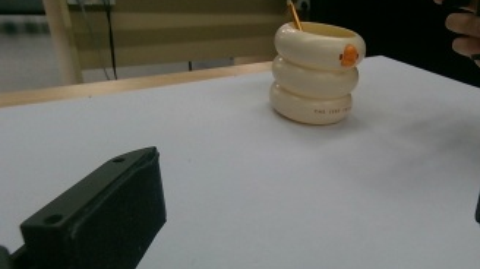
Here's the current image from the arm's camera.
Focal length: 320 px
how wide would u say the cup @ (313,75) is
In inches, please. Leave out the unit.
3.9
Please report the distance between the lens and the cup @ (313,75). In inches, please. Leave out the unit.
13.4
